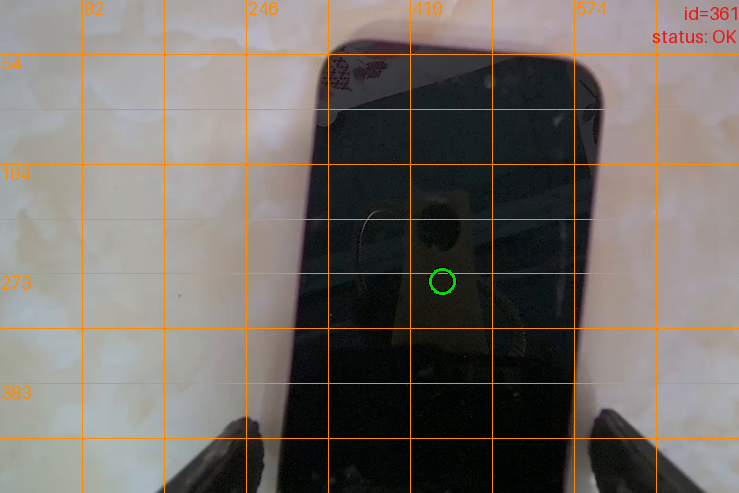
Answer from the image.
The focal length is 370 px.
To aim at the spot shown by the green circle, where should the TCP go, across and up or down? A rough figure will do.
1 centimetre right and 3 centimetres up

